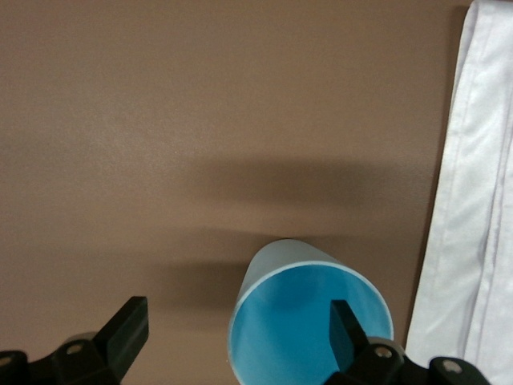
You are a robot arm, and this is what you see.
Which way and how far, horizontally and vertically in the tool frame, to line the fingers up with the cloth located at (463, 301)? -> 6.4 inches to the right, 0.9 inches down.
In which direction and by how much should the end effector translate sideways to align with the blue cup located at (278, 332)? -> 0.9 inches to the right.
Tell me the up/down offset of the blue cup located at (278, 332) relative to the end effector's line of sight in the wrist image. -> 1.1 inches down.
